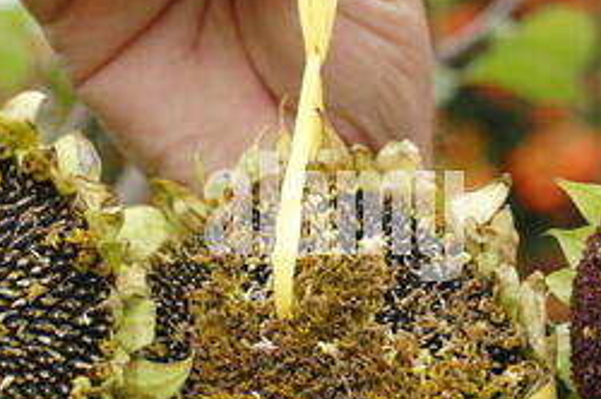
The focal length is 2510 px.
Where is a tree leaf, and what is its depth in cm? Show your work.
Location: (539, 56)
Endpoints: (467, 82), (597, 34)
Size in the image = √((597 − 467)² + (82 − 34)²) = 139 px
Physical size ≈ 6.3 cm
Distance = focal length × physical size ÷ size in the image = 2510 × 6.3 ÷ 139 = 113.8 cm
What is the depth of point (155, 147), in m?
0.72
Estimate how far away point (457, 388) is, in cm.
55.5
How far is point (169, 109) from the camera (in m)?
0.71
